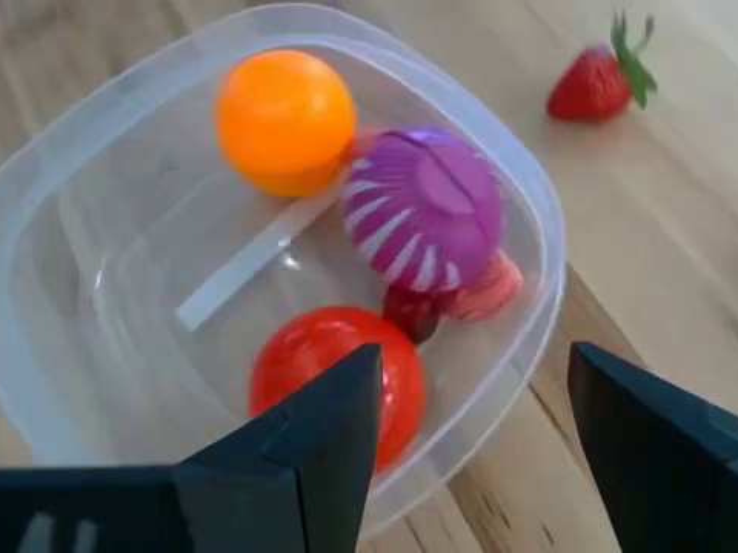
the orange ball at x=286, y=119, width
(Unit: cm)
5.0 cm
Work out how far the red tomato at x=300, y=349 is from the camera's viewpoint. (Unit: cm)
14.4 cm
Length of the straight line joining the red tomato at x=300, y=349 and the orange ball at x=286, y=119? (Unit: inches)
3.2 in
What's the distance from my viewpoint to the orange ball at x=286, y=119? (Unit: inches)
6.7 in
